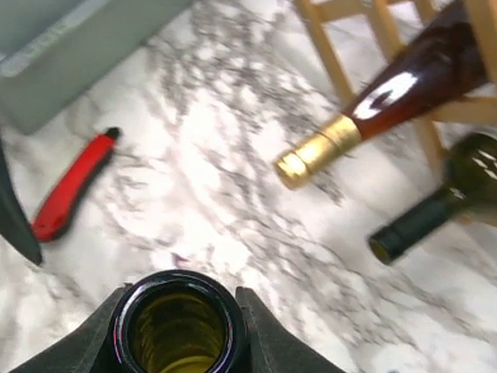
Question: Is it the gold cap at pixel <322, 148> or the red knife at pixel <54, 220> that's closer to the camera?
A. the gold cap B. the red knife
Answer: A. the gold cap

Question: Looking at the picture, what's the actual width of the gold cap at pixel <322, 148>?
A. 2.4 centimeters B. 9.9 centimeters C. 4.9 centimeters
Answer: A. 2.4 centimeters

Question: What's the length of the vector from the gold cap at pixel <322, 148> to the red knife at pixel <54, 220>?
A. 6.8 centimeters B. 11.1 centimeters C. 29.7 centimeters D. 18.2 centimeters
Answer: C. 29.7 centimeters

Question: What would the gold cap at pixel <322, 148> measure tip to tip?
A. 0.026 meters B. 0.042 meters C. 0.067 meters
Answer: C. 0.067 meters

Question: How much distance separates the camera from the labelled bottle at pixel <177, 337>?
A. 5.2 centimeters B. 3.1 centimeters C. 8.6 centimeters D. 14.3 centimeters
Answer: D. 14.3 centimeters

